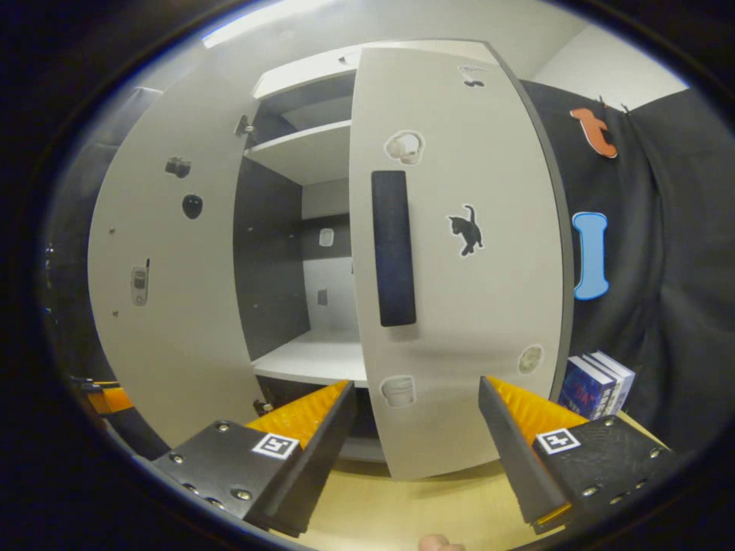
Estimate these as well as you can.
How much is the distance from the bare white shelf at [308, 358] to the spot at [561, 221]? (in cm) About 50.3 cm, straight-line.
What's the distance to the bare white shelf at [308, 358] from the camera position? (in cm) Its depth is about 45.4 cm.
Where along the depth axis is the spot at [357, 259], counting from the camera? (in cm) Looks like 27.4 cm.
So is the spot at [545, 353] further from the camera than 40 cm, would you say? no
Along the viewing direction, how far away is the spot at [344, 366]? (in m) The depth is 0.401 m.
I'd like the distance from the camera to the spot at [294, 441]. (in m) It's 0.072 m away.
